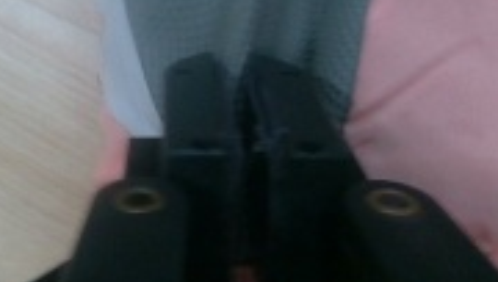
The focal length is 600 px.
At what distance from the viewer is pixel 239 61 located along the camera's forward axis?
0.355ft

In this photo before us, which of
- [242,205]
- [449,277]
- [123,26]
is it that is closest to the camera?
[449,277]

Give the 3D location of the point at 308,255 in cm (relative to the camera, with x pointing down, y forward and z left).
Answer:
(1.4, 8.0, -0.7)

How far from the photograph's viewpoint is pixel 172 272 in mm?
62

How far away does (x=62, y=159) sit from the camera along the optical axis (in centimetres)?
12.7

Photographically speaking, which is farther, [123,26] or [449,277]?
[123,26]

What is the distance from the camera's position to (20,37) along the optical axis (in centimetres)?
13.1

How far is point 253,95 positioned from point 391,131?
0.114 ft

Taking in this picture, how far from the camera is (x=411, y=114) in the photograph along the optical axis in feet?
0.392

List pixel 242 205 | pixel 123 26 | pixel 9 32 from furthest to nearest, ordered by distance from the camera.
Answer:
pixel 9 32, pixel 123 26, pixel 242 205

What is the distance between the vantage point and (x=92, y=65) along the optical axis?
0.435 ft

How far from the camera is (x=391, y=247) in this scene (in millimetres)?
68

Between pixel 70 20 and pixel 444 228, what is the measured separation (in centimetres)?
9.6

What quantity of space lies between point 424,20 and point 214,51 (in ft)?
0.147

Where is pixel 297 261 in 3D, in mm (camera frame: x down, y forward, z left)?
(15, 80, -6)

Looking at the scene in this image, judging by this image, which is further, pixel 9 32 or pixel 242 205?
pixel 9 32

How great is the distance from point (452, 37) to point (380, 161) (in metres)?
0.030

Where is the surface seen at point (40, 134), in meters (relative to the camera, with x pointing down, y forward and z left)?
(-0.001, 0.128, 0.046)

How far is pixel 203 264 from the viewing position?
80mm

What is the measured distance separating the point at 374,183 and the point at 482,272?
18 mm

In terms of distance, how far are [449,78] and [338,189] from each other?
0.054m

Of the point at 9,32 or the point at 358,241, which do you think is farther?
the point at 9,32

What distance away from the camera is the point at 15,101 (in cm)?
12.8
